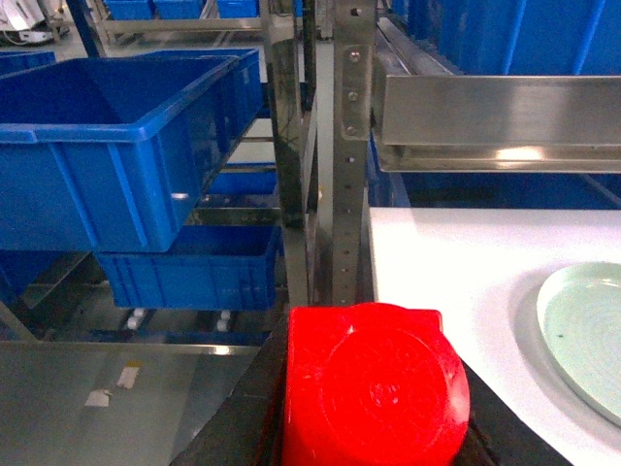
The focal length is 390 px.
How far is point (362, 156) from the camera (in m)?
0.57
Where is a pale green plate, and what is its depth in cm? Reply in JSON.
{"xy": [587, 329], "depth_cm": 35.6}
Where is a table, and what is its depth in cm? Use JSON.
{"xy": [456, 262], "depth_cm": 43.0}
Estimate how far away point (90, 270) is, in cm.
111.0
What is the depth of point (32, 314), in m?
0.90
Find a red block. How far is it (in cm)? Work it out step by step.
Position in the image: (374, 388)
Opposite edges: (286, 383), (468, 383)
Span in pixels = 468 - 286 = 182 px
True span ≈ 3.2 cm
Depth = focal length × true span / span in pixels = 390 × 3.2 / 182 = 6.9 cm
